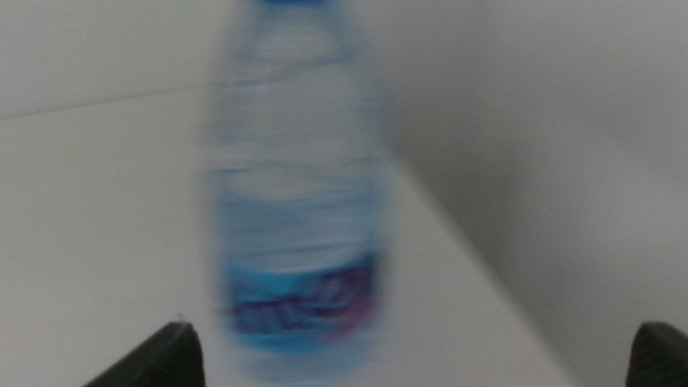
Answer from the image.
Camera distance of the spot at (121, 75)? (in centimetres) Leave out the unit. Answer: 49.5
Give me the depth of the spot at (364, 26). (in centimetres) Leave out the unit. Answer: 53.9
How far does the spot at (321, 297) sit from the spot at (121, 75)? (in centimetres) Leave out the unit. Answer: 31.0
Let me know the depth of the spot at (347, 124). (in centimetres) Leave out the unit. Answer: 23.8
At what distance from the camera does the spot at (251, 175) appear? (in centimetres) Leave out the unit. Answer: 23.5
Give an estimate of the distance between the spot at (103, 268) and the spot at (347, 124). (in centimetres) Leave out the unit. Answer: 17.6
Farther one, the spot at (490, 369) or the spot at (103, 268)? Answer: spot at (103, 268)
